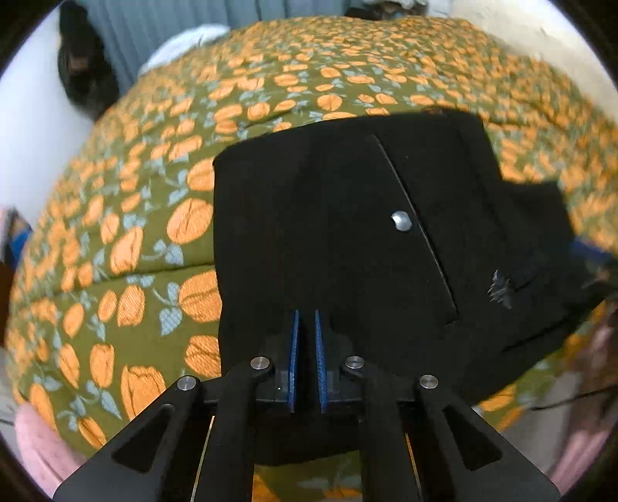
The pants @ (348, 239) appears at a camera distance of 14.8 cm.
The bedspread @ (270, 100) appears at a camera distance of 29.1 cm.
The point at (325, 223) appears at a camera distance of 15.5 cm.
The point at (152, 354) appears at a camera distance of 12.6 cm.
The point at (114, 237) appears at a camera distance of 18.8 cm.
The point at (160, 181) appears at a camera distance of 21.7 cm.
